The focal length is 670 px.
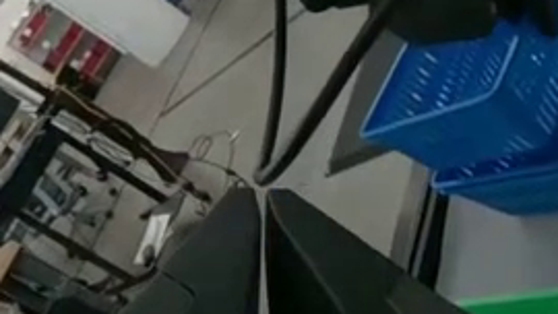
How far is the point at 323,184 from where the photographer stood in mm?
2391

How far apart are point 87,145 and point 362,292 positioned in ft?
11.376

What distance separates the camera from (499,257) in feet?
1.606

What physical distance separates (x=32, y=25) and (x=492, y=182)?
15.184ft

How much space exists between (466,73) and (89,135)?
3.196m

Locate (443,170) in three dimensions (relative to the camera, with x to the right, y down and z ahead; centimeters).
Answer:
(11.1, 0.8, 48.2)

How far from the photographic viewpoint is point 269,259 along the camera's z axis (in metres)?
0.092

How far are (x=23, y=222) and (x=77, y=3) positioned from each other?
6.839 ft

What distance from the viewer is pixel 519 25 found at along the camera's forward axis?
0.397 meters

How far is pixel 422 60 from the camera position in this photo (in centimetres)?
52.6

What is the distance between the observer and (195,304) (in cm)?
6.7

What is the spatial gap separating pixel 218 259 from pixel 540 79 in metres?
0.368

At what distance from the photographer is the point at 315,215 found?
0.094 m

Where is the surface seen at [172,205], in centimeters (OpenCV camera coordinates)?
(-55.0, 24.3, 339.0)

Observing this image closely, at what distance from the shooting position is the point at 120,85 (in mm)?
5077

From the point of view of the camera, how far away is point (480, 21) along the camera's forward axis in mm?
305

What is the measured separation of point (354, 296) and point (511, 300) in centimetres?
34.6

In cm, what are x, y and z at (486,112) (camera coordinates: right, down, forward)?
(11.6, -2.6, 39.6)
